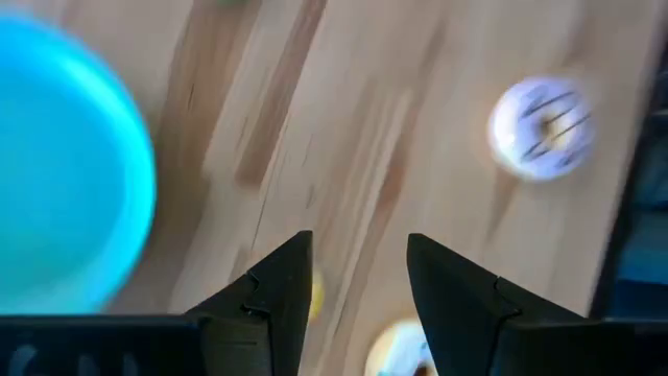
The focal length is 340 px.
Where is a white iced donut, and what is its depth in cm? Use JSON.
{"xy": [541, 130], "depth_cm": 27.1}
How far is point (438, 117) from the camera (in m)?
0.283
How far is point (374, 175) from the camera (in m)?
0.270
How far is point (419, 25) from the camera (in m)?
0.279
